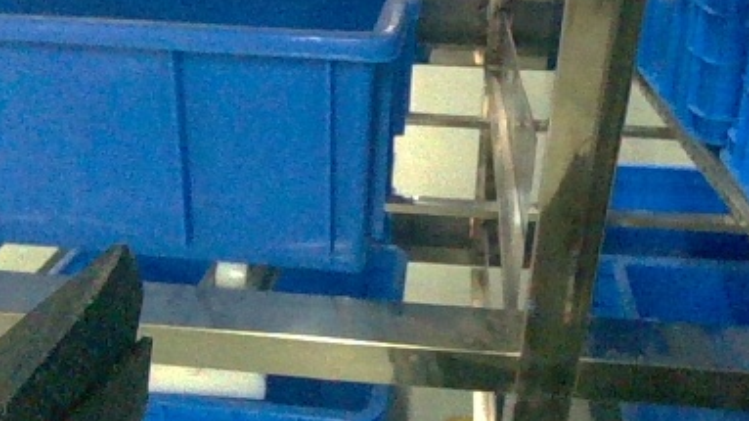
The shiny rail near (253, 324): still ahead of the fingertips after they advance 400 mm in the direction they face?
No
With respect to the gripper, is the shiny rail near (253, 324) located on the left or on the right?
Left
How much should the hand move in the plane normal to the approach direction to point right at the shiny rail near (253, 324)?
105 mm to the left, 313 mm down
